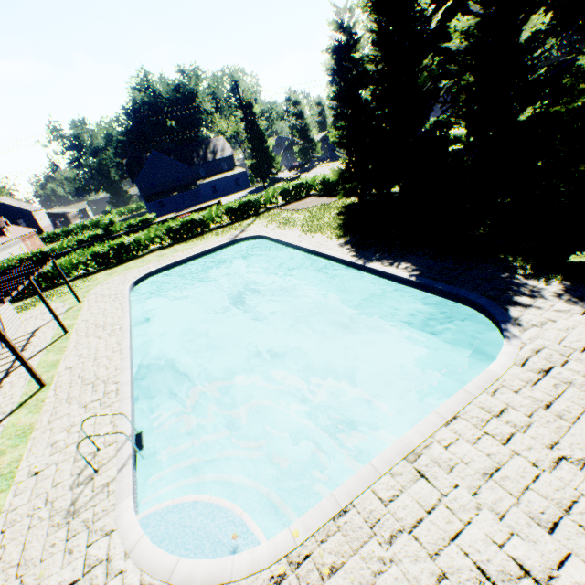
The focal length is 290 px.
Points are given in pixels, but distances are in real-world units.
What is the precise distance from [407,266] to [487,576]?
9.37 metres

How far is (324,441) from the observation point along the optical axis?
23.7 ft

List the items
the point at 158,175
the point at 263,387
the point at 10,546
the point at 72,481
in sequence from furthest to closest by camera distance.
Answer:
the point at 158,175 > the point at 263,387 > the point at 72,481 > the point at 10,546

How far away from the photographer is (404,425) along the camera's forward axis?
25.6ft

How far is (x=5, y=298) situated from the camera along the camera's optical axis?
984 centimetres

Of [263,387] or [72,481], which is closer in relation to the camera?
[72,481]

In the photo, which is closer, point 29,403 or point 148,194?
point 29,403

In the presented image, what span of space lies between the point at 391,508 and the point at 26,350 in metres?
16.7

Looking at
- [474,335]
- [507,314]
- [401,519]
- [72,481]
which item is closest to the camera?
[401,519]

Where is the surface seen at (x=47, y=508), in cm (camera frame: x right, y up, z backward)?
(-500, -442, -598)

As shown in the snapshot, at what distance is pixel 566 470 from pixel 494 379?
1.84 meters

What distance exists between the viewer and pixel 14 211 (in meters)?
59.9

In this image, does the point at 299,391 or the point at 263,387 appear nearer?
the point at 299,391

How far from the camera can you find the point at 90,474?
6461mm

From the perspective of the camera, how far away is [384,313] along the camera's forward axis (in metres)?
12.9

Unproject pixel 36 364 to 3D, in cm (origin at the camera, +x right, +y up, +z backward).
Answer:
(-1061, -297, -1210)

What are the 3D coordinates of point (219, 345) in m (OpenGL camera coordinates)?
(-3.62, -2.66, -14.56)

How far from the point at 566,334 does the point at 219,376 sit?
36.4 feet

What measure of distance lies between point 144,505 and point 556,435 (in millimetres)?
7742

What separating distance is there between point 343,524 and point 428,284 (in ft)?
25.1

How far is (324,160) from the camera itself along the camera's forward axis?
67375 mm

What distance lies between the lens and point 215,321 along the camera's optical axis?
1744cm

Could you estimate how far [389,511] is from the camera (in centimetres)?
446
